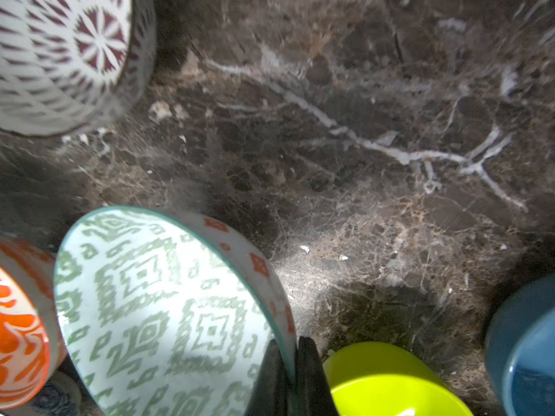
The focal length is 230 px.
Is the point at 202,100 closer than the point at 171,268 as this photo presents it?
No

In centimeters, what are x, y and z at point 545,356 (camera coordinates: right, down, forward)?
(20.0, 10.3, 16.2)

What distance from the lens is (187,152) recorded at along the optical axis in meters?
0.171

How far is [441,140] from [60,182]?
27.9 centimetres

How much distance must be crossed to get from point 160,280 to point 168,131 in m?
0.097

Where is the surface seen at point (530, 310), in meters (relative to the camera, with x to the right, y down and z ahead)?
(0.147, 0.055, 0.127)

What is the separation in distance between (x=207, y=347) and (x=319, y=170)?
12.5cm

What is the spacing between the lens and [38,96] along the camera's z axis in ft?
0.462

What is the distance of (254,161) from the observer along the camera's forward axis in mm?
167

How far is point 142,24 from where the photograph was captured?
0.363 ft

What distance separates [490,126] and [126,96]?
0.690 ft

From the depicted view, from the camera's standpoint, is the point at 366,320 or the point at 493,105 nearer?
the point at 493,105

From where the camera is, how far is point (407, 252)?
165 millimetres

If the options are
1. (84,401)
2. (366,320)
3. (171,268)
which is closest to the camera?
(171,268)

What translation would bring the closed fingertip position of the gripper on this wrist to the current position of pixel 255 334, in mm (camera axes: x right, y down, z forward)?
(-17, 15, 40)

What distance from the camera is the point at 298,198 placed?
6.60 inches

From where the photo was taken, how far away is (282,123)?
159 mm

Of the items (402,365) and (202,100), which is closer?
(402,365)

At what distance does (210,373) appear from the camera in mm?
135

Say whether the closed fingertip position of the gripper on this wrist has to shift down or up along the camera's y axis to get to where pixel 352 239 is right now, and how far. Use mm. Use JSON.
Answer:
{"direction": "up", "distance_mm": 31}

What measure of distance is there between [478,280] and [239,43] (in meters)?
0.226

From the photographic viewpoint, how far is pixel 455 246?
0.160 meters

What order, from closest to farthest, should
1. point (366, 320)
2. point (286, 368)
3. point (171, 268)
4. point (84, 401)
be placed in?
point (286, 368), point (171, 268), point (366, 320), point (84, 401)

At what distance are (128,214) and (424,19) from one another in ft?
0.610

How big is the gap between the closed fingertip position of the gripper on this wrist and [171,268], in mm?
76

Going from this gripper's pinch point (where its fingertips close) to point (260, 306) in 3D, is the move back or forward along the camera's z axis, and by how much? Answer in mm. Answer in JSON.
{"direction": "back", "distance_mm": 22}

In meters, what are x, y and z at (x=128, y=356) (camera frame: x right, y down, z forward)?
(-0.078, 0.073, 0.125)
